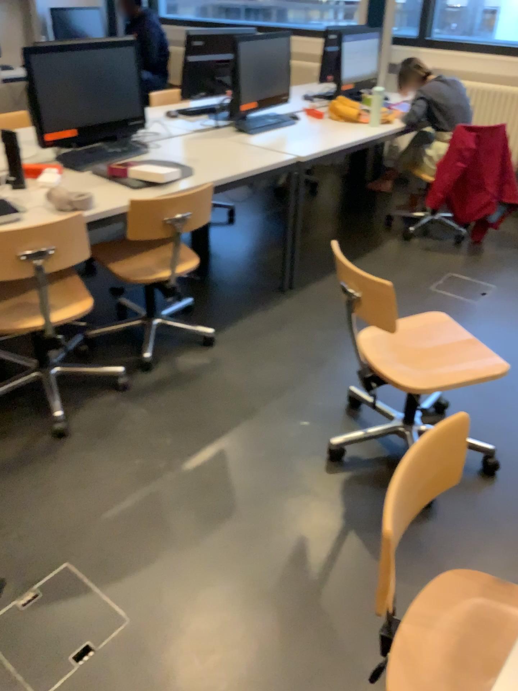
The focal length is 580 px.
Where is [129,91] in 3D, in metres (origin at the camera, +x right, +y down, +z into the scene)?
(-0.61, -1.17, 2.76)

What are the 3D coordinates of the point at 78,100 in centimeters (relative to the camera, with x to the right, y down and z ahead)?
(-78, -103, 252)

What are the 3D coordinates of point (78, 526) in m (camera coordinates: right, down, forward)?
(-0.55, 0.58, 1.78)

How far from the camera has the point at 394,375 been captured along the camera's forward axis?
183 centimetres

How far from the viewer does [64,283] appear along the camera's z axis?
2232 millimetres

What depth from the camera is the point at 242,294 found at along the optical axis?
317cm

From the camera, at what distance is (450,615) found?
3.65 feet

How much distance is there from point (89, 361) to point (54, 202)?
29.1 inches

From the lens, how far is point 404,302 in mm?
3189

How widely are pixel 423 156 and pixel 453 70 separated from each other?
4.01 feet

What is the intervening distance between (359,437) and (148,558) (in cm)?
82

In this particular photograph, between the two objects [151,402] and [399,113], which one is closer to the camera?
[151,402]

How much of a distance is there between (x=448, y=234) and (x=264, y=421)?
2.37m

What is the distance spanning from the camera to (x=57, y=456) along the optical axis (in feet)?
6.69

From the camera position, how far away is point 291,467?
204 centimetres

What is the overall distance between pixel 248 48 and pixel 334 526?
2650 mm

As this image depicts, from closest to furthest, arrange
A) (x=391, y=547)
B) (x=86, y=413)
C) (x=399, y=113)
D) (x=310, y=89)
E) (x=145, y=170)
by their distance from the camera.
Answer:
1. (x=391, y=547)
2. (x=86, y=413)
3. (x=145, y=170)
4. (x=399, y=113)
5. (x=310, y=89)

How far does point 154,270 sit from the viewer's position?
2506mm

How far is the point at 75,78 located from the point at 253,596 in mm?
2168

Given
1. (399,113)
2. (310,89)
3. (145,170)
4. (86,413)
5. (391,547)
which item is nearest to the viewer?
(391,547)

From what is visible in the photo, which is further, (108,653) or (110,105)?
(110,105)

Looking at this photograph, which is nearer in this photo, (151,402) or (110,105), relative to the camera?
(151,402)

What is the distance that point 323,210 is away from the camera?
14.1 ft
